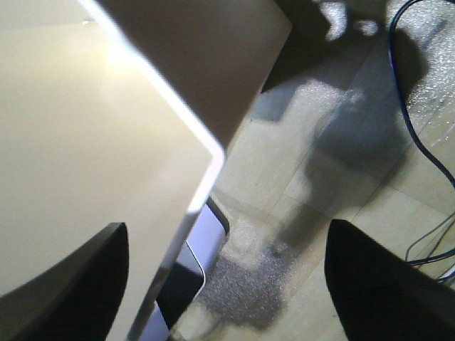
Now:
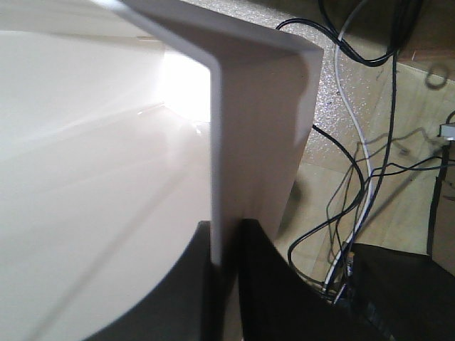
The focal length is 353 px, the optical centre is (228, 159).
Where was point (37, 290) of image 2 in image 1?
out of view
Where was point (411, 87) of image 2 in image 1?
out of view
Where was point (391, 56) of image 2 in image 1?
out of view
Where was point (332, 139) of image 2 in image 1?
[444, 170]
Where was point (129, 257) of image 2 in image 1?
out of view
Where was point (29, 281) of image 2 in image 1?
out of view
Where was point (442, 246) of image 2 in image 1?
out of view
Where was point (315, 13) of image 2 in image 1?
out of view
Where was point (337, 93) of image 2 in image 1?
out of view
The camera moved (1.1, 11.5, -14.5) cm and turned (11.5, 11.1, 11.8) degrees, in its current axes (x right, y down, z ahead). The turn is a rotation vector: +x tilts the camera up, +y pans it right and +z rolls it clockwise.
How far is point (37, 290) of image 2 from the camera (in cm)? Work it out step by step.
Same point in image 1: out of view, so can't triangulate
Depth ≈ 23.4 cm
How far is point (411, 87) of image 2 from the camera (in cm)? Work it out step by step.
Same point in image 1: out of view, so can't triangulate
Depth ≈ 70.9 cm
